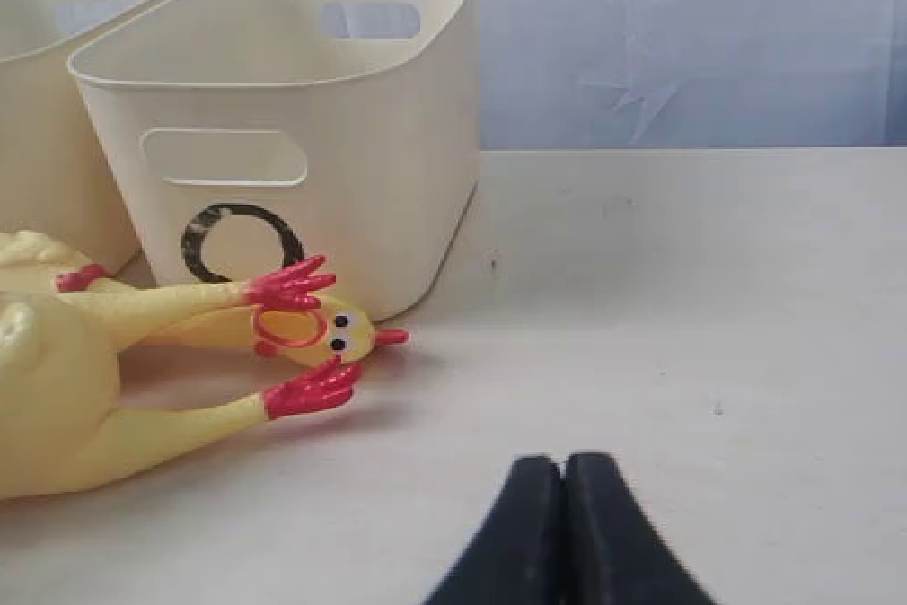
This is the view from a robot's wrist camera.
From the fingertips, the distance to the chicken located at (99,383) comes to 319 mm.
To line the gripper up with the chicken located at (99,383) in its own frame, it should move 191 mm left and 99 mm down.
